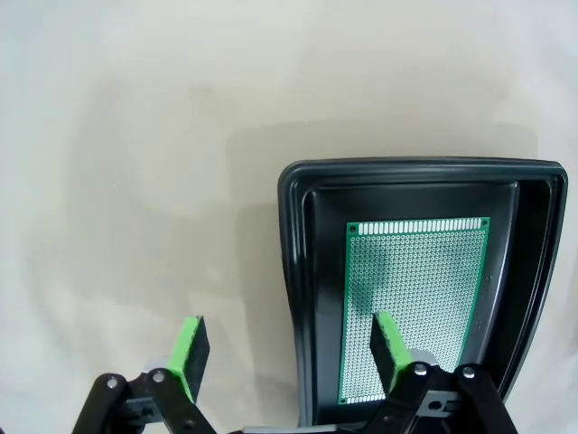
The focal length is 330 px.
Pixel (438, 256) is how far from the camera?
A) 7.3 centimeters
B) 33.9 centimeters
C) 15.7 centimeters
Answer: C
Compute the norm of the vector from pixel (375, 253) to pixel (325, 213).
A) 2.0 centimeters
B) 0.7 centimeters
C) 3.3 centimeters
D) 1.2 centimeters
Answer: C
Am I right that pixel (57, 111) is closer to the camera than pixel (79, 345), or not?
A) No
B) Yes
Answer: B
